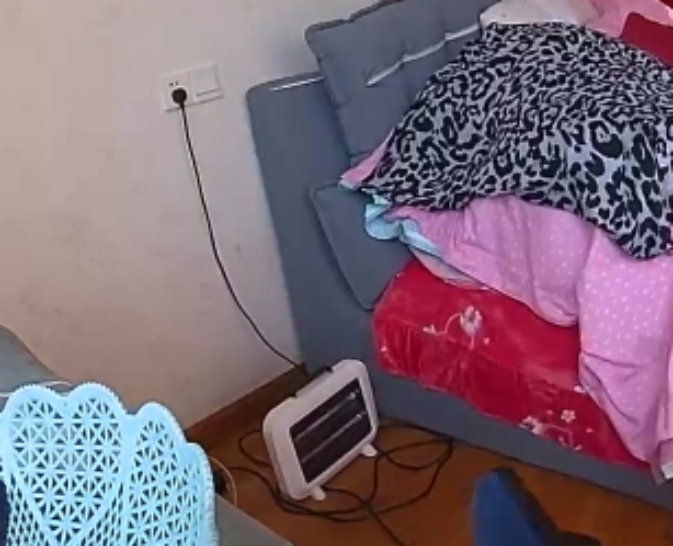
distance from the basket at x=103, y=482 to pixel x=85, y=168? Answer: Around 1.19 m.
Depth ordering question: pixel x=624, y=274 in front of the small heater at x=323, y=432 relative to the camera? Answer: Yes.
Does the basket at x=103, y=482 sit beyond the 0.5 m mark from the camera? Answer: No.
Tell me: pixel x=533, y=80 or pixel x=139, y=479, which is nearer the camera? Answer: Pixel x=139, y=479.
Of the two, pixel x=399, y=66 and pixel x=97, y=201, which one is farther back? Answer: Pixel x=399, y=66.
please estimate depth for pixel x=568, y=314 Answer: Around 1.15 m.
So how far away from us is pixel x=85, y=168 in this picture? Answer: Around 1.29 m.
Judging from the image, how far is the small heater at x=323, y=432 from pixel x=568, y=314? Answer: Around 0.60 m.
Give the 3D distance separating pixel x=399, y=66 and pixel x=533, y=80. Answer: Around 0.40 m.
